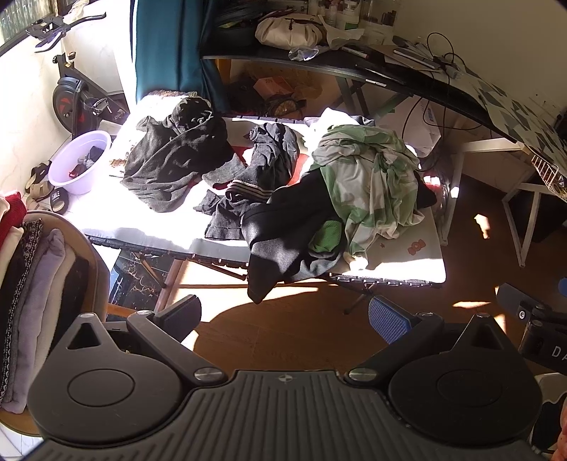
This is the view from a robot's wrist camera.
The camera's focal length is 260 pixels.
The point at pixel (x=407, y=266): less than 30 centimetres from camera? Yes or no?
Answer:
no
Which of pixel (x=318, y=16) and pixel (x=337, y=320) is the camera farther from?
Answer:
pixel (x=337, y=320)
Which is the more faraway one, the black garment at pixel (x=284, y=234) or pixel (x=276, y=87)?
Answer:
pixel (x=276, y=87)
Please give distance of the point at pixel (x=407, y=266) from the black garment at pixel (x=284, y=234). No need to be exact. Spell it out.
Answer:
thirty-one centimetres
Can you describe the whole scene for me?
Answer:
A cluttered room is seen from above, with rumpled dark and green-and-white clothes or cloths spread over a low, pale surface. A long dark desk with bags and cables runs along the back, and folded fabrics are stacked in a rounded container on the left. Black gripper parts fill the bottom of the view.
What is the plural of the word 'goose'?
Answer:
Geese
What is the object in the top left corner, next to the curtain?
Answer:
An exercise bike
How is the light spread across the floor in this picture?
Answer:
It is uneven, with bright patches of sunlight on an otherwise shadowy brown floor.
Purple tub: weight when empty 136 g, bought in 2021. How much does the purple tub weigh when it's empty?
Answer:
136 g
